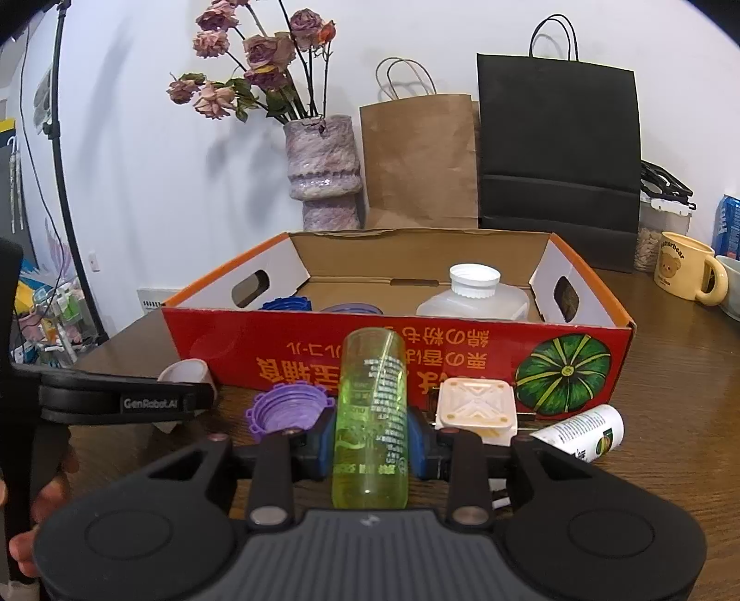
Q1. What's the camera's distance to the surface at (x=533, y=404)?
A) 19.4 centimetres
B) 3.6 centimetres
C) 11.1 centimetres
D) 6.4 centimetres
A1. A)

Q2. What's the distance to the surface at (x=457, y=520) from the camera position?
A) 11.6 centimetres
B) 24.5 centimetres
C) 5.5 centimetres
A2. C)

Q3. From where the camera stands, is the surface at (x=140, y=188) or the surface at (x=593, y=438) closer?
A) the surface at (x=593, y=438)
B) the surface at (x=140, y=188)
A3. A)

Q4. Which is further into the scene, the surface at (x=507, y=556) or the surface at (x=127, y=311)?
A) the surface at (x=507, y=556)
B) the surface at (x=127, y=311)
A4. B)

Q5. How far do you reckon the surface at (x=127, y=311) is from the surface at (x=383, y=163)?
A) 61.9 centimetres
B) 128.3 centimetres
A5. B)

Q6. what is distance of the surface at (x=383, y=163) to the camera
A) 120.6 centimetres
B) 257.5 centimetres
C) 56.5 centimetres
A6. C)

